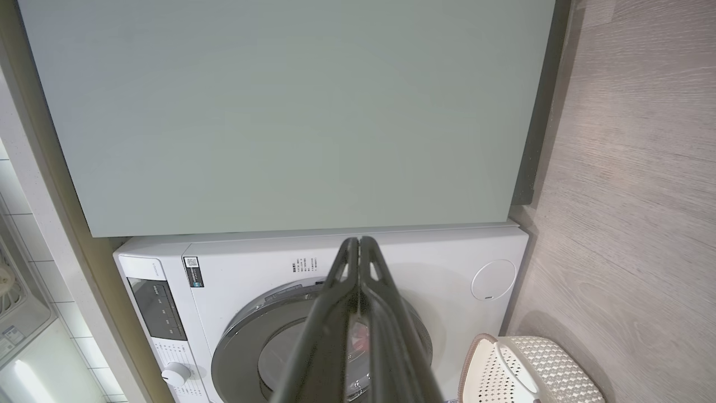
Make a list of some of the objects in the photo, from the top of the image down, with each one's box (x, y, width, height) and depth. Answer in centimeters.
- grey cabinet: [19, 0, 535, 236], 42.6 cm
- white washing machine: [115, 223, 413, 180], 56.7 cm
- white laundry basket: [458, 334, 146, 69], 50.3 cm

